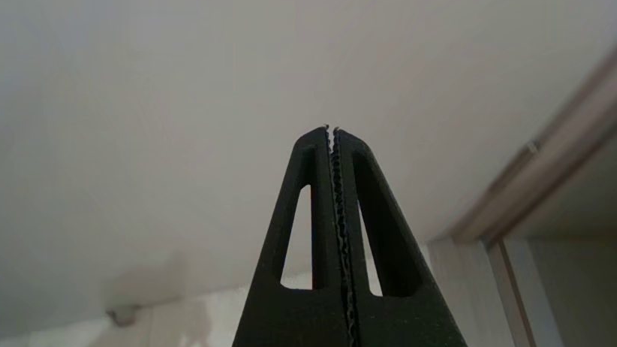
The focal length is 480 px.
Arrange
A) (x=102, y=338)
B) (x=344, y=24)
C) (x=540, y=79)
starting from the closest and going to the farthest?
(x=344, y=24) → (x=540, y=79) → (x=102, y=338)

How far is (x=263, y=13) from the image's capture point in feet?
1.455

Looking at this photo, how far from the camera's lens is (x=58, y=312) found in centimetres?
81.6

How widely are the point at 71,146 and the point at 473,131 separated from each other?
1.692 ft

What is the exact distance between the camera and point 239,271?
0.894 m

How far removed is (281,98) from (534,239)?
0.608m

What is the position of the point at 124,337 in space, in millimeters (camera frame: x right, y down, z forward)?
(-312, 277, 798)

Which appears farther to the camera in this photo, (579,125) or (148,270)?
(148,270)

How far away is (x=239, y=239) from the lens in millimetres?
826

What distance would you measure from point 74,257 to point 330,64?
1.855ft

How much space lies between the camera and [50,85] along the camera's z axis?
0.484 metres

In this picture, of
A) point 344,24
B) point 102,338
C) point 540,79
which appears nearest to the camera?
point 344,24

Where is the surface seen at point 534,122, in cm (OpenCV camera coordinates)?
(30.0, -6.7, 65.7)

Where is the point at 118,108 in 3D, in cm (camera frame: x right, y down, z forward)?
(-21.3, -7.2, 52.8)

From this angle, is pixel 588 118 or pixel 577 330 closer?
pixel 588 118

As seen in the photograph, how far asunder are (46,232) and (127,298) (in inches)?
7.37

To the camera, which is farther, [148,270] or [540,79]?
[148,270]

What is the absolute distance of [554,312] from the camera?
33.66 inches

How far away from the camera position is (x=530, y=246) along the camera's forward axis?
90.5 centimetres

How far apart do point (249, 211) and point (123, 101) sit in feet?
0.995

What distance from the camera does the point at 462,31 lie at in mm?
499

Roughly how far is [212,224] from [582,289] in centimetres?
66.1

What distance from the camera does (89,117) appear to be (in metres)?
0.534
